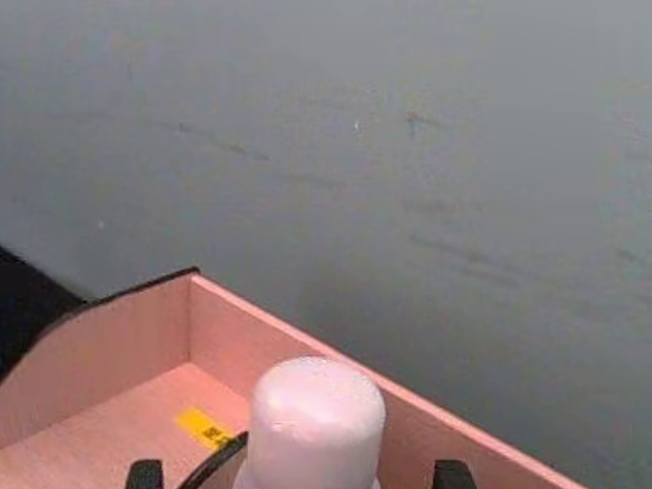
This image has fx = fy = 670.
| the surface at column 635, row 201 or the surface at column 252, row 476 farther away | surface at column 635, row 201 |
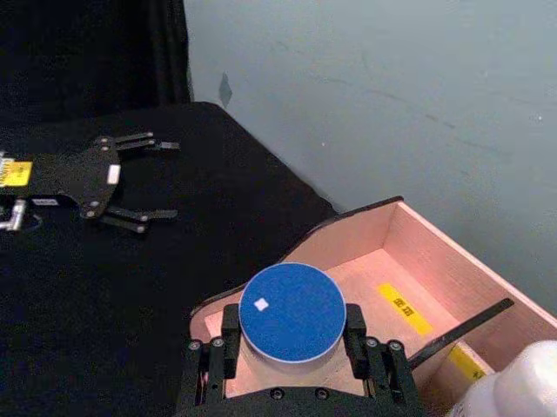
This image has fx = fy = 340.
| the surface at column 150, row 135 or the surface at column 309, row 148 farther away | surface at column 309, row 148 |
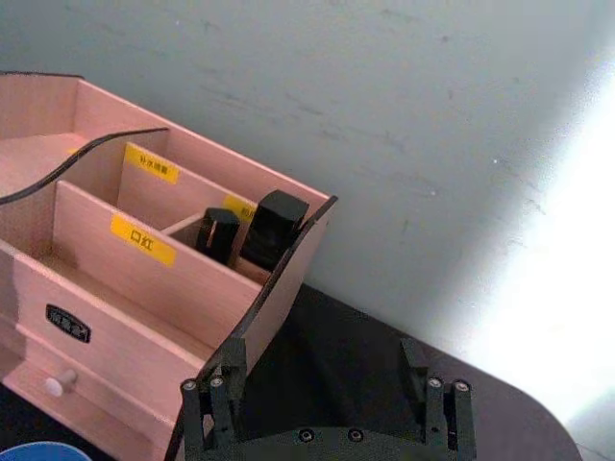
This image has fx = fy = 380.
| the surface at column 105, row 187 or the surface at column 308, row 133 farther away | surface at column 308, row 133 |
